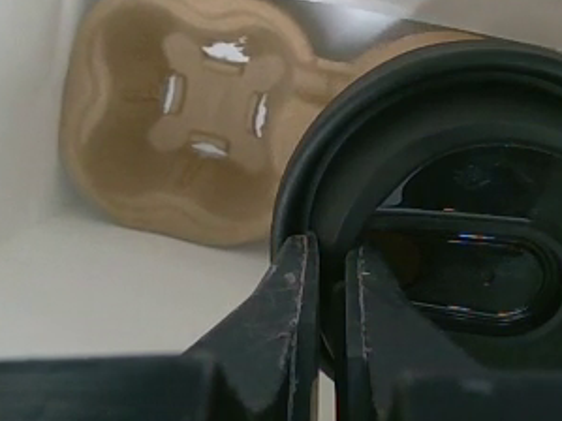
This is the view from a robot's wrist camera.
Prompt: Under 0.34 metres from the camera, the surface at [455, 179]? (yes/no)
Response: Yes.

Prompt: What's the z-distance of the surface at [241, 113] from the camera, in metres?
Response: 0.340 metres.

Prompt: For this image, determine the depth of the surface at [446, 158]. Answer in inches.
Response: 5.4 inches.

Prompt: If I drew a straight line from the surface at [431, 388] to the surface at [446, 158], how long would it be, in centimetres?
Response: 10.3 centimetres.

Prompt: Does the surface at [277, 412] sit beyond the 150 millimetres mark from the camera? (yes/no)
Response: No.

